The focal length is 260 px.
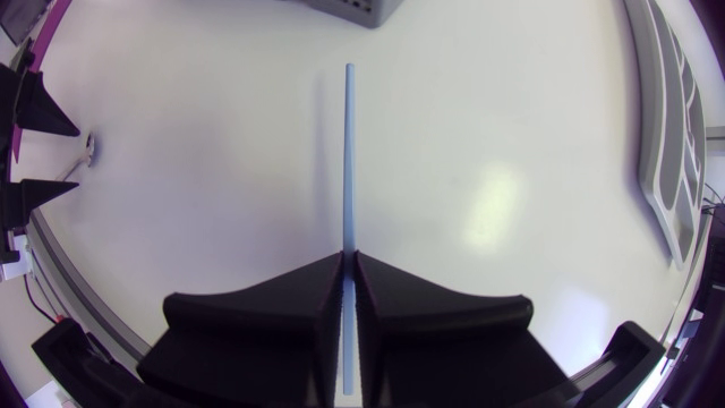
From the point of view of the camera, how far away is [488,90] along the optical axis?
0.419 feet

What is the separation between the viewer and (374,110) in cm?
12.9

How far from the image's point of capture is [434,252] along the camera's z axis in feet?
0.43

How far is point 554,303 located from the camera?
0.436 feet

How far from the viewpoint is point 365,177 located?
13.1cm

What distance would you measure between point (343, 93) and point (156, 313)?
203 mm

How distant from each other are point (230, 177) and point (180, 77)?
0.08m

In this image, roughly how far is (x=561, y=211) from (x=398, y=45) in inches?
5.84

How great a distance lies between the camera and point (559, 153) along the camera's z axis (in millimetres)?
128

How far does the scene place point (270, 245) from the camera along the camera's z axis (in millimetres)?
133

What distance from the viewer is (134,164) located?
0.433 ft

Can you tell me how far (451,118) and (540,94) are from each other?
7.4cm

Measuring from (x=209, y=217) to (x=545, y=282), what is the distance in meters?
0.22

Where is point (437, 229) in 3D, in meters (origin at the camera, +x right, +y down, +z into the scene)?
(0.046, 0.021, 0.131)

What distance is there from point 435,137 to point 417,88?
28mm

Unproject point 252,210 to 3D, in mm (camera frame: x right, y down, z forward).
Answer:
(-54, 10, 132)

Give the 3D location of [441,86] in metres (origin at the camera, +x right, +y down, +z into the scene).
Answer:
(0.049, -0.057, 0.128)

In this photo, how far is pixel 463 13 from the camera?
0.13 meters
